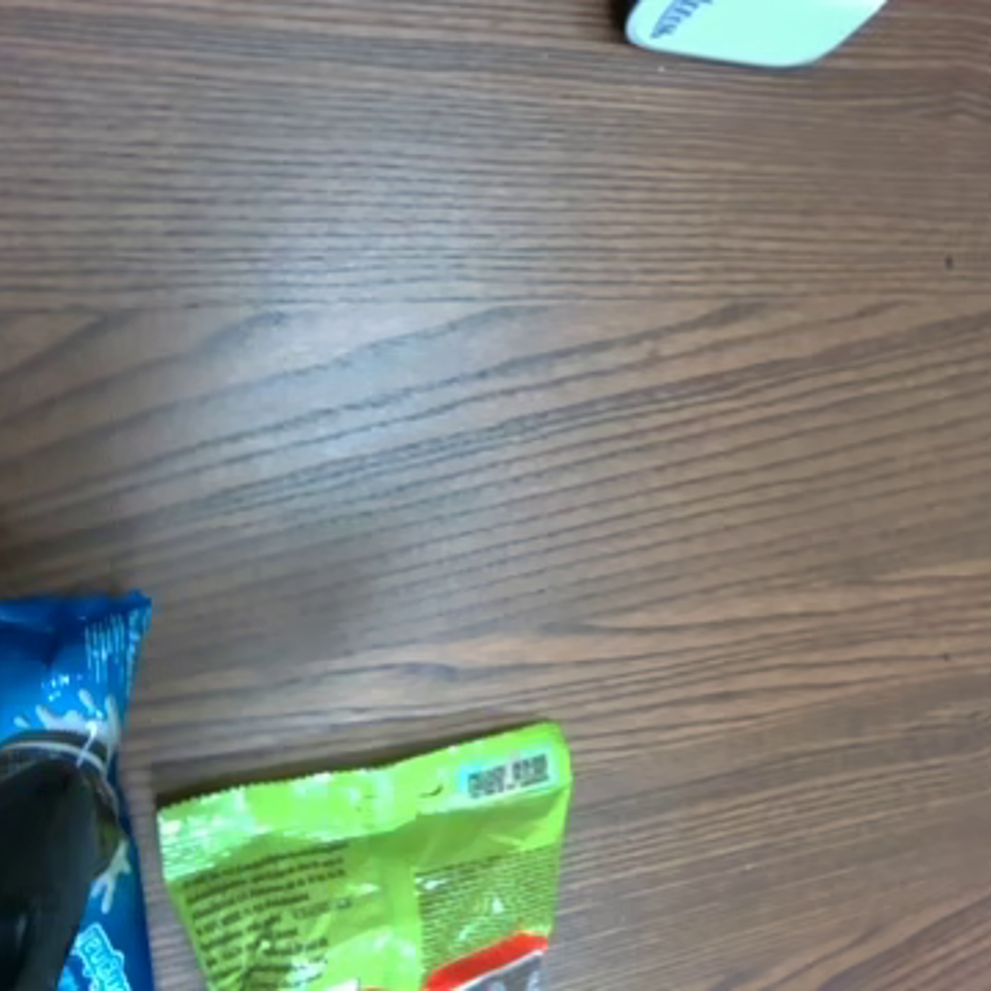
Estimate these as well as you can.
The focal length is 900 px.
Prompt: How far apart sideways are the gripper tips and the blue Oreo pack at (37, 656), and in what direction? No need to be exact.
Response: Estimate: 0.14 meters left.

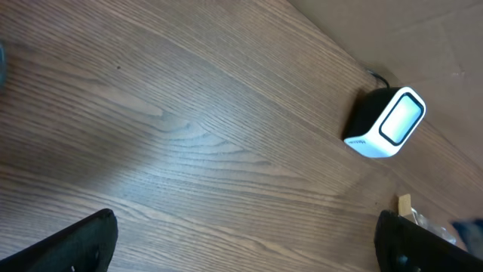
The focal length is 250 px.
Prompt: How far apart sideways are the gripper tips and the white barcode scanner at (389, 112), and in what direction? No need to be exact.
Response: Estimate: 0.25 meters right.

